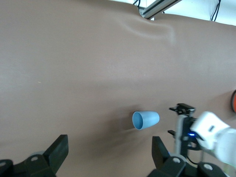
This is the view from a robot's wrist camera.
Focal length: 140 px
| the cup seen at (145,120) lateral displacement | Right 0.117 m |
